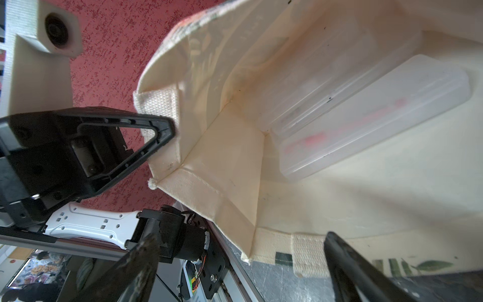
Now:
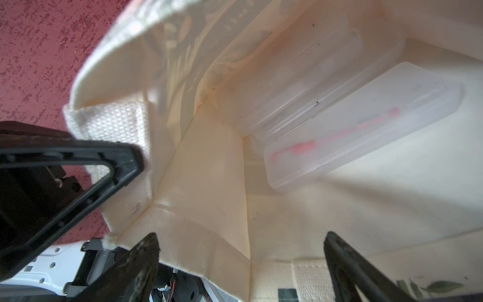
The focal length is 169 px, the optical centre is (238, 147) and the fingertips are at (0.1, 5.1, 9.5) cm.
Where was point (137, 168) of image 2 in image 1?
[171, 133]
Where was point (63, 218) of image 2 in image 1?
[127, 162]
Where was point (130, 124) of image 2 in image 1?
[167, 103]
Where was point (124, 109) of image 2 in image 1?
[164, 93]
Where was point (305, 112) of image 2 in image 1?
[318, 107]
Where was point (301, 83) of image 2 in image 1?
[314, 81]
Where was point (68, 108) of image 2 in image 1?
[135, 92]
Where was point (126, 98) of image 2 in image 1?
[166, 87]
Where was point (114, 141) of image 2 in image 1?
[158, 115]
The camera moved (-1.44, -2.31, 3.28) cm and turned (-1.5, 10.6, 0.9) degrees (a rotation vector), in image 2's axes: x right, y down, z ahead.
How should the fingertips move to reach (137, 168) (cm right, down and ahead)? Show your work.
Same point in image 1: (171, 133)
Lens distortion: small, but non-square pixels can throw off triangulation
Estimated depth ≈ 9.3 cm
Right of the camera = (x − centre x) × depth / focal length = (137 − 238) × 9.3 / 169 = -5.6 cm
Down from the camera = (y − centre y) × depth / focal length = (168 − 147) × 9.3 / 169 = 1.2 cm
Offset = (right, down, depth) − fingertips = (-5.6, 1.2, 9.3) − (0.1, 5.1, 9.5) = (-5.7, -3.9, -0.2) cm
If I closed now, would that point be between the fingertips? no
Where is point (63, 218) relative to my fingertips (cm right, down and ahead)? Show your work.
Same point in image 1: (127, 162)
Lens distortion: small
Corrected for the turn = (127, 162) rotated by (1.5, -10.6, -0.9) degrees = (76, 162)
Parallax in y = 162 − 218 = -56 px
Pixels from centre = 162 − 147 = 15 px
Depth = (focal length × move down − pixels from centre × move ahead) / parallax = (169 × (-2.31) − 15 × 3.28) / (-56) = (-390.39 − 49.2) / (-56) = -439.59 / (-56) = 7.8 cm
Right of the camera ≈ -8.1 cm
Down from the camera ≈ 3.1 cm
Offset = (right, down, depth) − fingertips = (-8.1, 3.1, 7.8) − (0.1, 5.1, 9.5) = (-8.2, -2.0, -1.7) cm
If I closed now, would that point be between the fingertips? no
